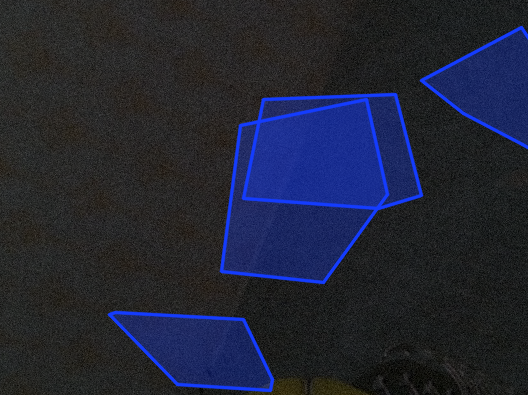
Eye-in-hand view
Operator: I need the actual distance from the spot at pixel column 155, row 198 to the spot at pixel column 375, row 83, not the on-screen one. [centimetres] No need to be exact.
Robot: about 35 centimetres
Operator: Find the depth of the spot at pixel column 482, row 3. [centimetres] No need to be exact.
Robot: about 42 centimetres
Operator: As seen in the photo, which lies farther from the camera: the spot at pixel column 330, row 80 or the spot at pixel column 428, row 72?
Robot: the spot at pixel column 330, row 80
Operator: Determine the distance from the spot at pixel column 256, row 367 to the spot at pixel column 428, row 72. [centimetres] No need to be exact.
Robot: about 36 centimetres
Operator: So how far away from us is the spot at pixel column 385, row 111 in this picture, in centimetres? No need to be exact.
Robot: about 50 centimetres
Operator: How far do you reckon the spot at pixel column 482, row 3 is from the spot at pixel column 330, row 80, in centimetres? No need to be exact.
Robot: about 26 centimetres
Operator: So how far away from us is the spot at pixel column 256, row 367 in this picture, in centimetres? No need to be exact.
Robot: about 56 centimetres
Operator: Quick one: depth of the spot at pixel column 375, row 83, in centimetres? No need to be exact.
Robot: about 54 centimetres
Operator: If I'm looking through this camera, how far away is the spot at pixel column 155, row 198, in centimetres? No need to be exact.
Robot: about 72 centimetres
